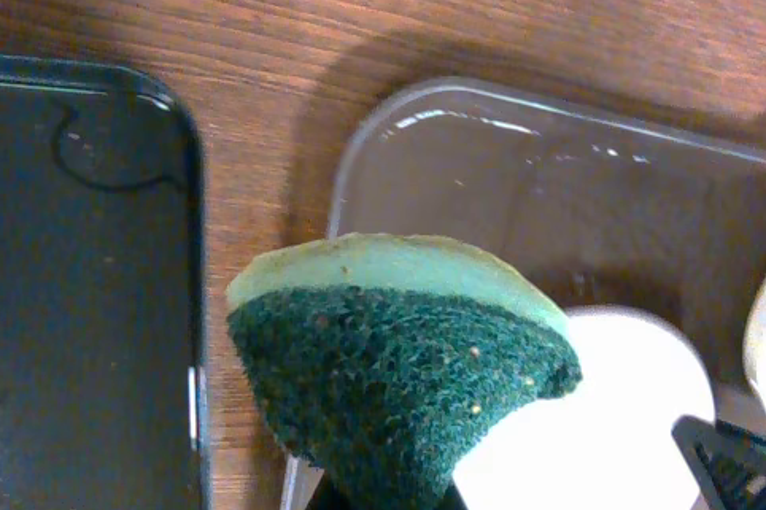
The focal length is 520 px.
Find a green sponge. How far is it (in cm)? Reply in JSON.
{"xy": [399, 339], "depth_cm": 7.4}
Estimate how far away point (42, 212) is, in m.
0.189
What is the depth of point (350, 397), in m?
0.073
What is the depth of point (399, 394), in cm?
7.2
